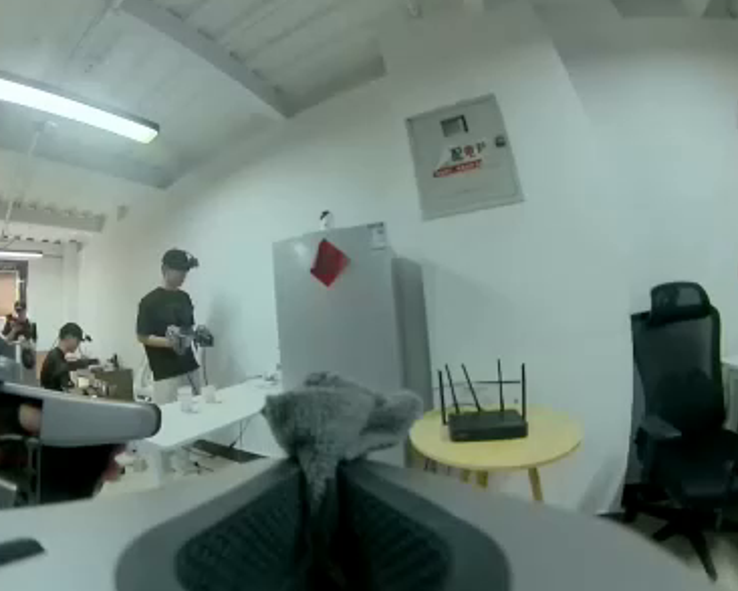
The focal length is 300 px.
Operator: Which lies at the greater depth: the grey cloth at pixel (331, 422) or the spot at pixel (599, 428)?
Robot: spot at pixel (599, 428)
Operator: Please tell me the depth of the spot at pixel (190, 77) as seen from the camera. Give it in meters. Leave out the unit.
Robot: 1.71
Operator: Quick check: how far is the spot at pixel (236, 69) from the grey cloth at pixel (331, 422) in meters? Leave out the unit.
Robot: 2.48
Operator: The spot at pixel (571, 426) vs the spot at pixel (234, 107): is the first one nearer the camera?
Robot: Yes.
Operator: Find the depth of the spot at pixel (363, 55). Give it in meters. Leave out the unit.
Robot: 1.86
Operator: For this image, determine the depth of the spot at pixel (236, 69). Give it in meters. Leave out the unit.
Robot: 1.74
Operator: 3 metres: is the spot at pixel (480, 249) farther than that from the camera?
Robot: No.
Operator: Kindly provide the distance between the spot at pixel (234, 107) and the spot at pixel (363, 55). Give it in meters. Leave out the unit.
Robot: 1.11
